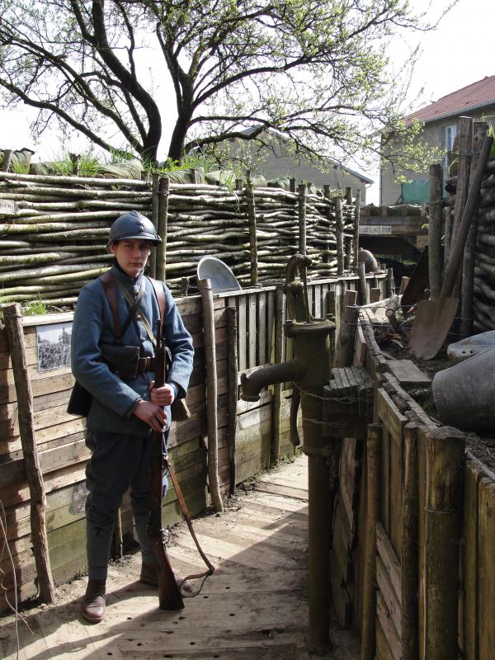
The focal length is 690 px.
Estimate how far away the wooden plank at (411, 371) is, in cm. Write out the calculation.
Endpoints: (391, 359), (422, 387)
Physical span ~ 18.9 cm
Span in pixels = sqrt((422 - 391)**2 + (387 - 359)**2) = 42 px
Distance from the camera = focal length * physical span / span in pixels = 690 * 18.9 / 42 = 310.5 cm
